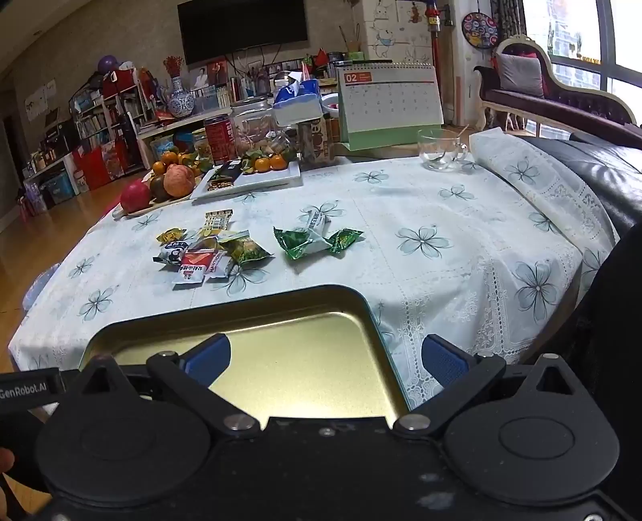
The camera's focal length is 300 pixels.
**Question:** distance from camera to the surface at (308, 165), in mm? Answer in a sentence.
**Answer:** Looking through the camera, the surface at (308, 165) is about 688 mm away.

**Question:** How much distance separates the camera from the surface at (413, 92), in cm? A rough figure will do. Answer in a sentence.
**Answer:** Along the camera's viewing axis, the surface at (413, 92) is 61 cm out.

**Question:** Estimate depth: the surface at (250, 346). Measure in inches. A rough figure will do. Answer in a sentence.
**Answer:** Along the camera's viewing axis, the surface at (250, 346) is 11 in out.

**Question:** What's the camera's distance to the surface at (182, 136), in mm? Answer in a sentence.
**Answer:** Relative to the camera, the surface at (182, 136) sits at a depth of 2212 mm.

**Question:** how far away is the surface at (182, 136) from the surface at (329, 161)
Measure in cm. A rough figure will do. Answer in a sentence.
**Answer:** The actual distance between the surface at (329, 161) and the surface at (182, 136) is close to 218 cm.

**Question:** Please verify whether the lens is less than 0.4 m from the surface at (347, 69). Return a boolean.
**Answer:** false

